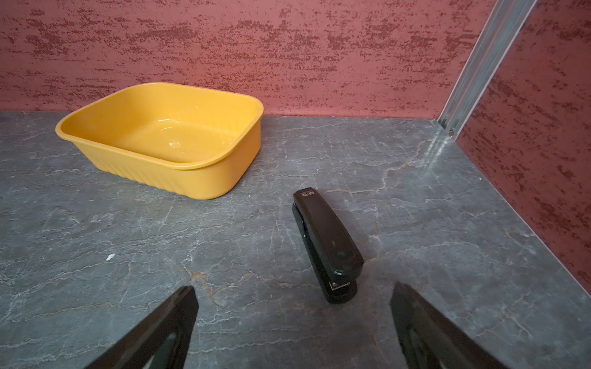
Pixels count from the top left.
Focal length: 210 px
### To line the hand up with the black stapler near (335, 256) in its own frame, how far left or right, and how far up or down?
right 3.4 centimeters; down 3.5 centimeters

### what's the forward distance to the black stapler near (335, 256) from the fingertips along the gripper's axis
approximately 5.8 centimeters

